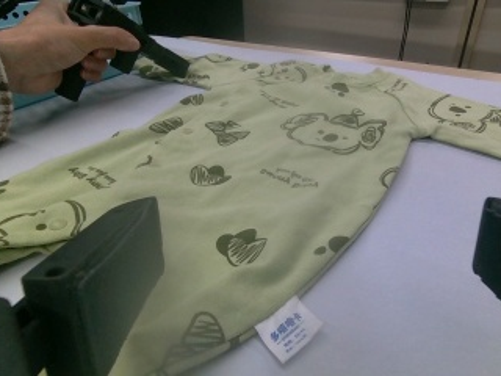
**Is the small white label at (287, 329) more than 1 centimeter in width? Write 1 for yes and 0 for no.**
1

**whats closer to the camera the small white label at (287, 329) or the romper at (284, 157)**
small white label

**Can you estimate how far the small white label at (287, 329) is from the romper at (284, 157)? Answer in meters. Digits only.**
0.148

